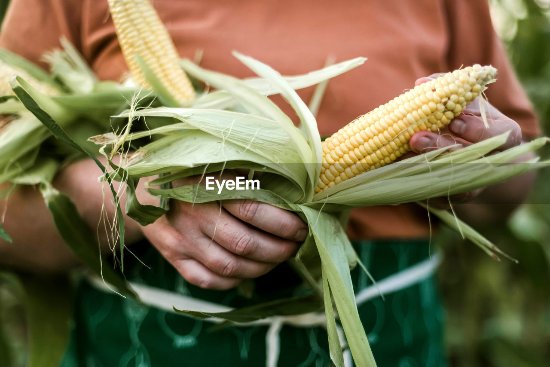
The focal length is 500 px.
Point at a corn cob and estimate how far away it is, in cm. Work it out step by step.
Pixel: (399, 124)
Opposite edges: (315, 188), (493, 68)
Apparent size = √((493 - 315)² + (188 - 68)²) = 215 px
Real size ≈ 15.0 cm
Depth = focal length · real size / apparent size = 500 · 15.0 / 215 = 34.9 cm
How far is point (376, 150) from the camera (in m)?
0.36
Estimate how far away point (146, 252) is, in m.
0.51
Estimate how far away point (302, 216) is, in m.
0.38
